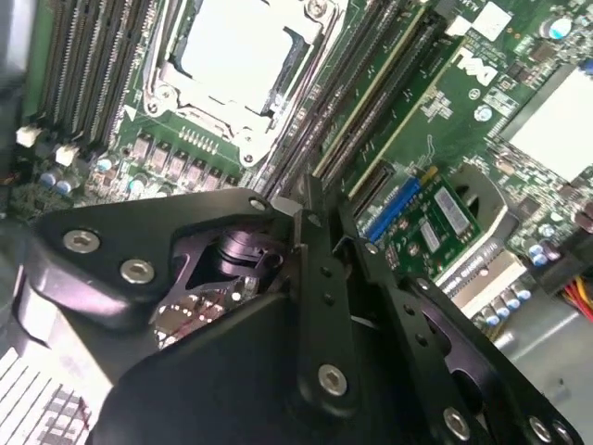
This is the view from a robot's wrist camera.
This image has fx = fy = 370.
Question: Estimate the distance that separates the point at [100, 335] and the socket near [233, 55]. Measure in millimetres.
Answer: About 142 millimetres apart.

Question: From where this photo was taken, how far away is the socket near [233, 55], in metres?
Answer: Roughly 0.169 metres from the viewpoint.

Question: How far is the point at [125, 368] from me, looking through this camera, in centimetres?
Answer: That's 6.3 centimetres.

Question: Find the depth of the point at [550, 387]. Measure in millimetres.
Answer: Somewhere near 211 millimetres.

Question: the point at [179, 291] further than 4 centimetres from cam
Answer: Yes

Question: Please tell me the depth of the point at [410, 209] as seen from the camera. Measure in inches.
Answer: Its depth is about 7.7 inches.

